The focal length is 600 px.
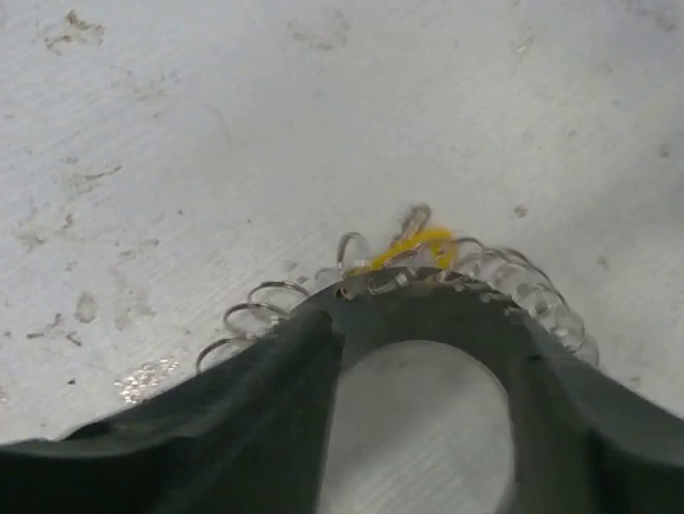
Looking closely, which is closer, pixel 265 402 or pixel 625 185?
pixel 265 402

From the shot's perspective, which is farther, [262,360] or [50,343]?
[50,343]

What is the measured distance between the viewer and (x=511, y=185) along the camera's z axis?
247 millimetres

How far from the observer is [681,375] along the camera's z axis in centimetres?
23.9

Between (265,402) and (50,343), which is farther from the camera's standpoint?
(50,343)

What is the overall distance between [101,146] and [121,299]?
0.058 m

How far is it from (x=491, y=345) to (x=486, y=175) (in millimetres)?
71

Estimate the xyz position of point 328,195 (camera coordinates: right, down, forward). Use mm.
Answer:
(-5, -24, 241)

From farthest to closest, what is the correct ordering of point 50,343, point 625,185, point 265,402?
1. point 625,185
2. point 50,343
3. point 265,402

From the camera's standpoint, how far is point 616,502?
1.98 inches

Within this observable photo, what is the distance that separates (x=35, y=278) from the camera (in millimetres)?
230

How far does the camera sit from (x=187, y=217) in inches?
9.31

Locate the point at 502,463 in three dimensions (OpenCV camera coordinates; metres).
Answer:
(0.063, 0.081, 0.230)

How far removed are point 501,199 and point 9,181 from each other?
7.29 inches

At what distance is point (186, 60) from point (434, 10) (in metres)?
0.105

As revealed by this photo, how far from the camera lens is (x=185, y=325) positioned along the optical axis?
231mm

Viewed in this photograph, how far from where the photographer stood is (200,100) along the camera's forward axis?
0.243 m

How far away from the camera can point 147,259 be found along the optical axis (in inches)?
9.19

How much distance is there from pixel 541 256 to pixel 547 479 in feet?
0.562

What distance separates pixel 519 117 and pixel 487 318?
0.296 ft

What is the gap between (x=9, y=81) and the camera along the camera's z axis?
240 millimetres

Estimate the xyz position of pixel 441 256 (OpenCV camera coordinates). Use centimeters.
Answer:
(4.1, 0.0, 24.0)

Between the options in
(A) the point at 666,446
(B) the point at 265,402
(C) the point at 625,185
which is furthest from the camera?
(C) the point at 625,185
